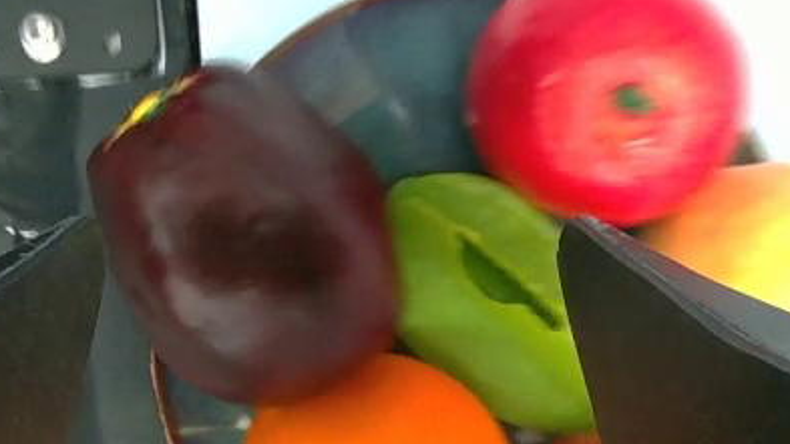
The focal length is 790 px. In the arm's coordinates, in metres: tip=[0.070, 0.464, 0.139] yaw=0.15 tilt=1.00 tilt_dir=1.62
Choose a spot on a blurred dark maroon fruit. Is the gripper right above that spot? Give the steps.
Blurred dark maroon fruit: pixel (248, 230)
Where the gripper would land: (311, 232)
Gap right in the picture ≈ -0.015 m
Gap up in the picture ≈ 0.001 m
Picture right, in the arm's axes = (cos(yaw), sin(yaw)) = (cos(0.15), sin(0.15)) = (0.989, 0.149)
Picture up, in the arm's axes = (-sin(yaw), cos(yaw)) = (-0.149, 0.989)
Move = gap right × picture right + gap up × picture up = -0.015 × (0.989, 0.149) + 0.001 × (-0.149, 0.989) = (-0.015, -0.001) m
Goal = tip + move = (0.070, 0.464) + (-0.015, -0.001) = (0.055, 0.463) m
Distance to move = √((-0.015)² + (-0.001)²) = 0.015 m
Lined up (within 0.02 m)? 0.015 < 0.02, so yes
